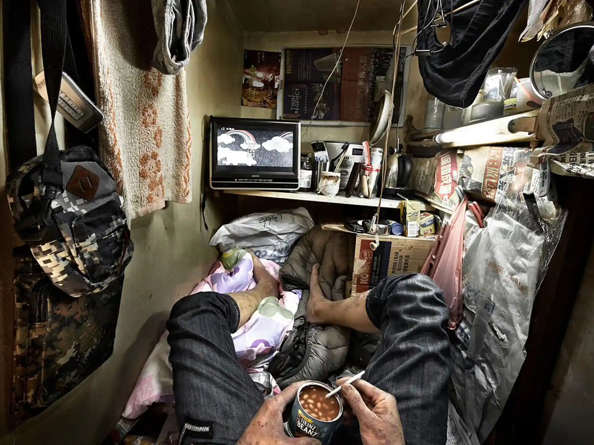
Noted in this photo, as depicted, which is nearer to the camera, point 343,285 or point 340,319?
point 340,319

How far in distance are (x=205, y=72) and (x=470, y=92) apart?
1099mm

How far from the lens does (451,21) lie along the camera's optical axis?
88cm

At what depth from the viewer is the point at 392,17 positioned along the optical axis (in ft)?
5.41

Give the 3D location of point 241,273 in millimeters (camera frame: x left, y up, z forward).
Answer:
(284, -259, 1497)

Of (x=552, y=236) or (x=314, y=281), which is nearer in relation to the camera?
(x=552, y=236)

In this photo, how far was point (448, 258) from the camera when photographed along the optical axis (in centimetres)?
113

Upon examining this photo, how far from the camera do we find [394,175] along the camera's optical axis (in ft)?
5.11

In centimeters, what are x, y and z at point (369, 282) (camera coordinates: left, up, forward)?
(-34, -28, 138)

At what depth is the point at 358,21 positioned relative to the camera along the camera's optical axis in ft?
5.66

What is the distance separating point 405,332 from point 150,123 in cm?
95

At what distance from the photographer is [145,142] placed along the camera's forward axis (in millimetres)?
802

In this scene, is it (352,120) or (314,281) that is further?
(352,120)

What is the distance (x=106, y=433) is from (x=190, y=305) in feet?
1.50

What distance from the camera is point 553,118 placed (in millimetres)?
685

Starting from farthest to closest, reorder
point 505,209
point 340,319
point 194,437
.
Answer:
point 340,319, point 505,209, point 194,437

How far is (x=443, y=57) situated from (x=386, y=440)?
108cm

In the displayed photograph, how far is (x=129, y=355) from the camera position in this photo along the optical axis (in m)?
0.99

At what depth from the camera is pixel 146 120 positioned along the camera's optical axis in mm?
791

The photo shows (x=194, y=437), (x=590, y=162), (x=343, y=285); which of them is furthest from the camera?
(x=343, y=285)

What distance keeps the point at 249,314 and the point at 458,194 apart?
99 centimetres

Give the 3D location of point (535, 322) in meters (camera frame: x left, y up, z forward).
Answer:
(-0.68, -0.29, 0.85)

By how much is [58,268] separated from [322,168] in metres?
1.26
